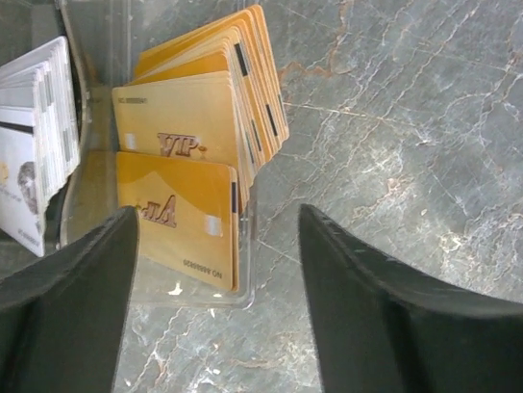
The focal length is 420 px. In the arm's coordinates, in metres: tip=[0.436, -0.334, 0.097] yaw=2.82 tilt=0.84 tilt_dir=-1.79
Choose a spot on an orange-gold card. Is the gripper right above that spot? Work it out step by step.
Orange-gold card: pixel (180, 191)
Spot straight below the gripper: (220, 208)
Gap right in the picture ≈ -0.020 m
Gap up in the picture ≈ 0.005 m
Picture right, in the arm's axes = (cos(yaw), sin(yaw)) = (cos(2.82), sin(2.82)) = (-0.949, 0.316)
Picture up, in the arm's axes = (-sin(yaw), cos(yaw)) = (-0.316, -0.949)
Move = gap right × picture right + gap up × picture up = -0.020 × (-0.949, 0.316) + 0.005 × (-0.316, -0.949) = (0.017, -0.011) m
Target = tip + move = (0.436, -0.334) + (0.017, -0.011) = (0.453, -0.345) m
Length of the move = √(0.017² + (-0.011)²) = 0.02025 m
Lined up (within 0.02 m)? 0.02025 ≥ 0.02, so no
